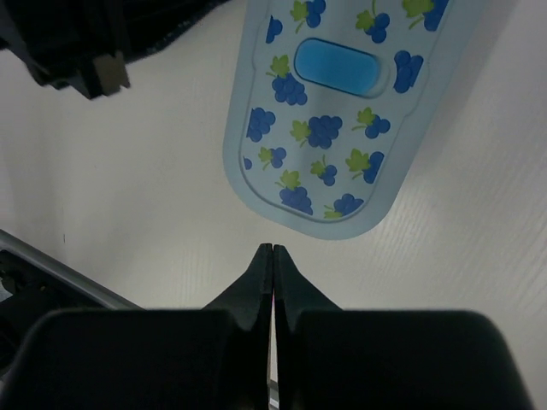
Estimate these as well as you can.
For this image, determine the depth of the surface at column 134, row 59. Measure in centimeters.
about 9.6 cm
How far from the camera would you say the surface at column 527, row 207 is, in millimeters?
about 193 mm
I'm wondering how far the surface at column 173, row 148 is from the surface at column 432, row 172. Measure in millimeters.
about 196 mm
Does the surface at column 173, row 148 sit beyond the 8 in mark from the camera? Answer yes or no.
yes
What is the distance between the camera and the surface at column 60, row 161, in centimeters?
about 33.9 cm
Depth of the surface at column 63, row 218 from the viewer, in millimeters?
about 374 mm
